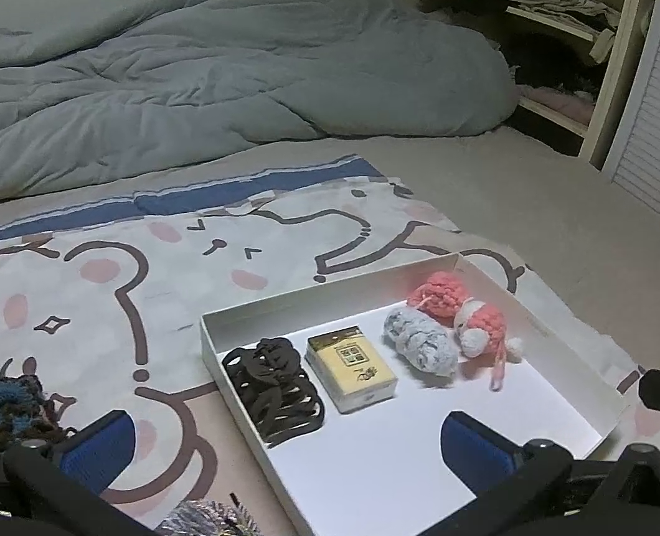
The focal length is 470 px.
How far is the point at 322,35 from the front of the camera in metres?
1.087

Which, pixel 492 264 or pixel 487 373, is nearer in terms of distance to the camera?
pixel 487 373

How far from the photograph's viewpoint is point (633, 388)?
1.417 ft

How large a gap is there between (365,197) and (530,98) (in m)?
0.883

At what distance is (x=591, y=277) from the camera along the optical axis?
0.679 m

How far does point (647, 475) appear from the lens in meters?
0.074

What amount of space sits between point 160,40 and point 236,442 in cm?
90.2

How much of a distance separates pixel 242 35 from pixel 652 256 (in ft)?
3.354

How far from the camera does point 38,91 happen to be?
66.8cm

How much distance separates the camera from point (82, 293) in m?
0.436

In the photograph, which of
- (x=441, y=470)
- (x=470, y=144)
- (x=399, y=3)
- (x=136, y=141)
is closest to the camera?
(x=441, y=470)

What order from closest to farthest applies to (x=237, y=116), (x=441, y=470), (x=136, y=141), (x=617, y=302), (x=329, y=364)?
(x=441, y=470), (x=329, y=364), (x=617, y=302), (x=136, y=141), (x=237, y=116)

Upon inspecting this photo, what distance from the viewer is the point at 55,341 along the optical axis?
0.376 m

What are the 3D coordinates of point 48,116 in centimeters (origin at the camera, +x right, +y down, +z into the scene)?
(-44.7, -25.8, 62.6)

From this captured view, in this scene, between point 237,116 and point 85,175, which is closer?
point 85,175

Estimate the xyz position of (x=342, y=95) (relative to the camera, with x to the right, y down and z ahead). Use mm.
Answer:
(30, -360, 924)

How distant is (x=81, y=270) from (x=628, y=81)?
4.209ft

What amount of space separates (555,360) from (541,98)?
107.2 cm

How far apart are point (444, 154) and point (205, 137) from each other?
514 mm

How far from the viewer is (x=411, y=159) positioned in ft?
3.019

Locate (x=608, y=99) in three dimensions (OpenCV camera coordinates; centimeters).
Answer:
(72.3, -44.4, 99.1)

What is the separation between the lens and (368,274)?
1.574ft
